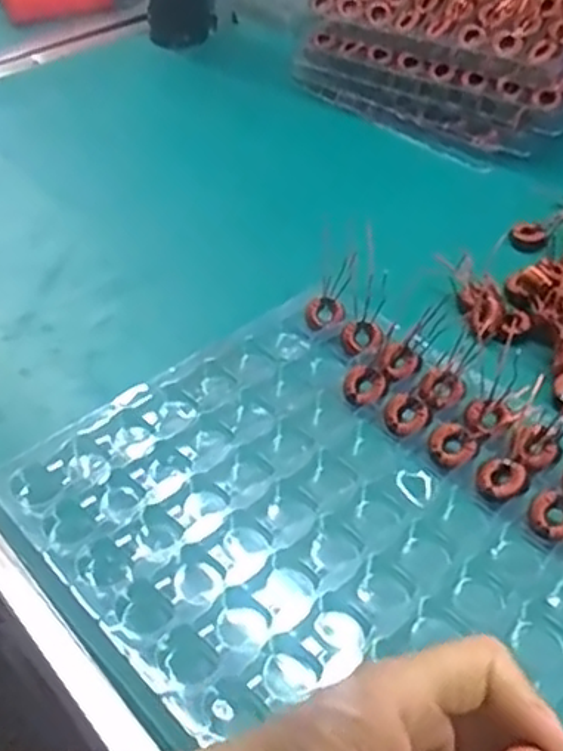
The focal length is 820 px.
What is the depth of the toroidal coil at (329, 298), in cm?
57.9
